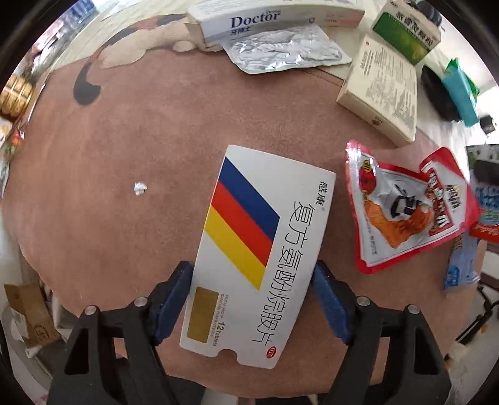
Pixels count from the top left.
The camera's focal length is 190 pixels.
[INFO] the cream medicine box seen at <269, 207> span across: 7.6 cm
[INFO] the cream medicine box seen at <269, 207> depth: 12.2 cm
